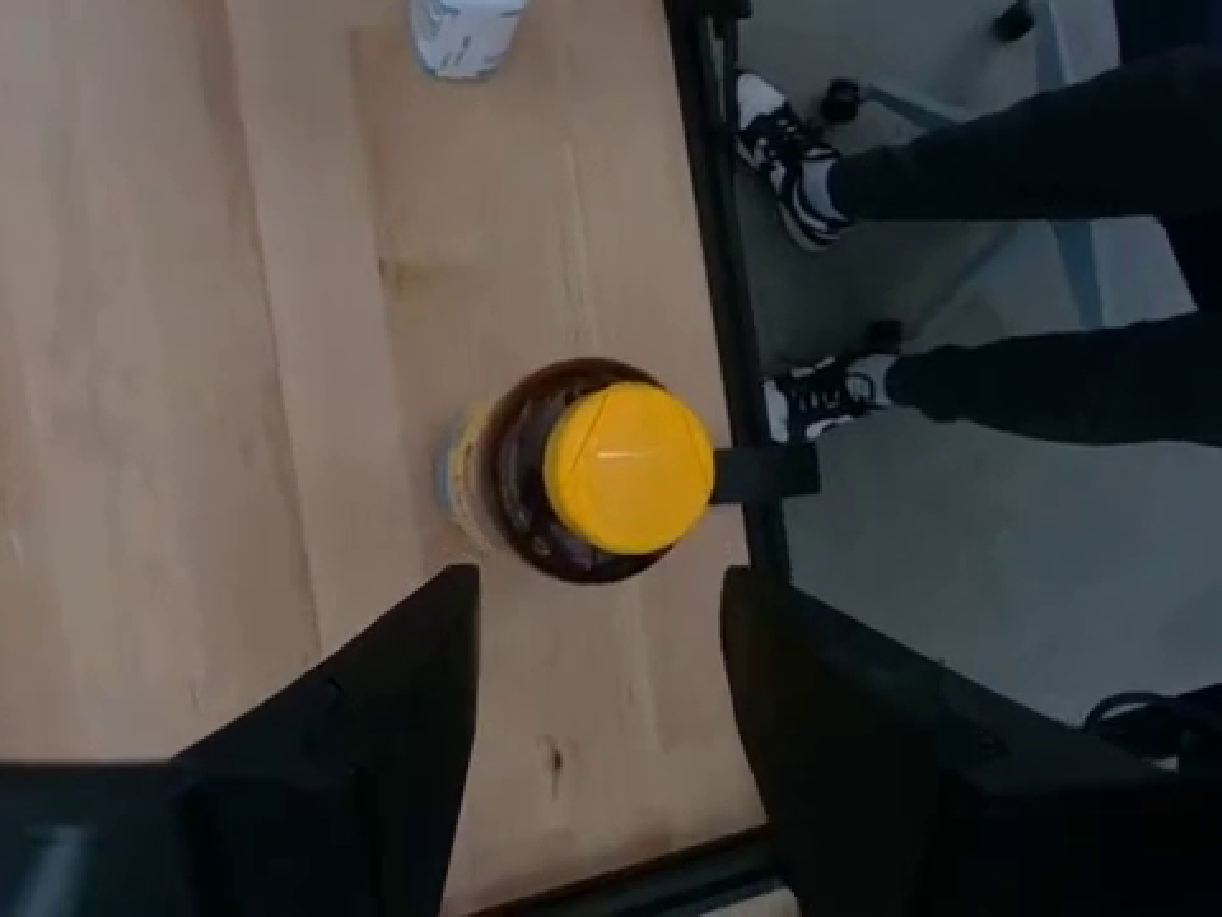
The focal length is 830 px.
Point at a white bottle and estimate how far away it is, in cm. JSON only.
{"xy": [454, 59], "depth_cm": 33.8}
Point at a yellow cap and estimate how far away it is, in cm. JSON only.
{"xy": [627, 472], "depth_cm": 22.8}
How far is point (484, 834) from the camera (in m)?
0.353
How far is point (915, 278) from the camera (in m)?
1.353
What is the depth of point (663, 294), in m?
0.382
